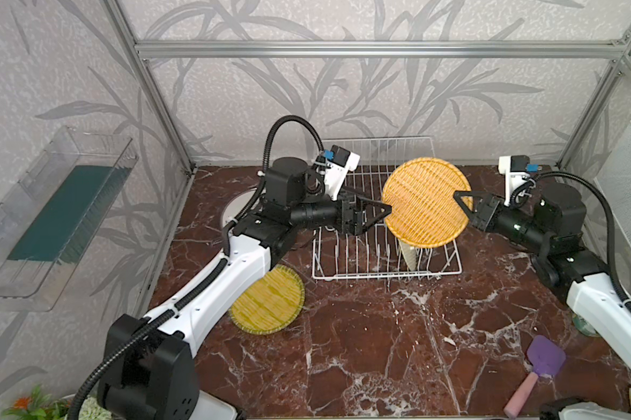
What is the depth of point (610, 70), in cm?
101.4
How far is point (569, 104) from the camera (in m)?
1.121
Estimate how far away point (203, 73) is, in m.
1.035
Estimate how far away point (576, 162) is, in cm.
122.5
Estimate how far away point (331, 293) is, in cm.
96.0
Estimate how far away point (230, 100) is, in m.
1.100
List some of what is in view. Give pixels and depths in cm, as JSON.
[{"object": "white wire dish rack", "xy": [380, 257], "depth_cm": 102.8}, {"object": "purple pink spatula", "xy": [544, 357], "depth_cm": 85.6}]
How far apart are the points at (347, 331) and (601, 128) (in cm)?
89.0
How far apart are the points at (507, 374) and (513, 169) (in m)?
0.453
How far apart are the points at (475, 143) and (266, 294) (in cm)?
76.7
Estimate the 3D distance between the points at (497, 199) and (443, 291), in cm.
37.3
